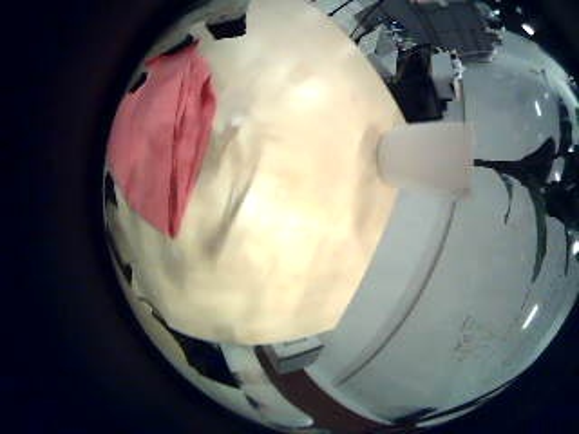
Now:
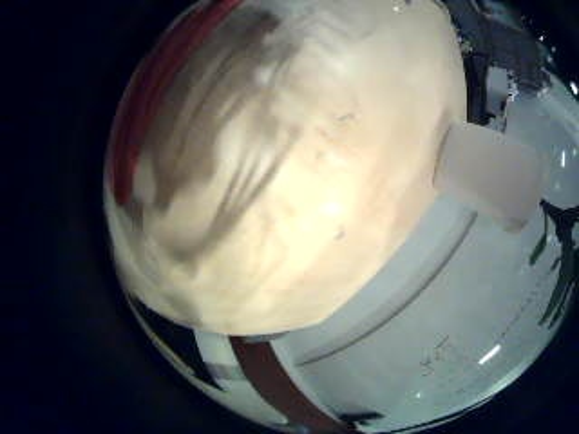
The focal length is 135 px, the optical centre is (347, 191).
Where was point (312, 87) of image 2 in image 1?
[264, 161]
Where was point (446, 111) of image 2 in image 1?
[371, 125]
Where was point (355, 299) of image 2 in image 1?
[370, 306]
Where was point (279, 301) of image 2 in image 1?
[283, 296]
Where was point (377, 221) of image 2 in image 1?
[337, 222]
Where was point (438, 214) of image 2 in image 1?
[422, 206]
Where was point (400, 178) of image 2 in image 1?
[343, 188]
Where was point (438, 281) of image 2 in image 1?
[441, 266]
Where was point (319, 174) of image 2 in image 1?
[281, 200]
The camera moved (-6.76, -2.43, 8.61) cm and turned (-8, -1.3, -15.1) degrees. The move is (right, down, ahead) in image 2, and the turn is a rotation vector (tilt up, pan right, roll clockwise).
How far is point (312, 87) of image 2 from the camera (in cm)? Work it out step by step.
Match in image 1: (264, 161)
Lens distortion: too large to triangulate
Depth ≈ 6.9 cm
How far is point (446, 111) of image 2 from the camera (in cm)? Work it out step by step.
Match in image 1: (371, 125)
Lens distortion: too large to triangulate
Depth ≈ 17.5 cm
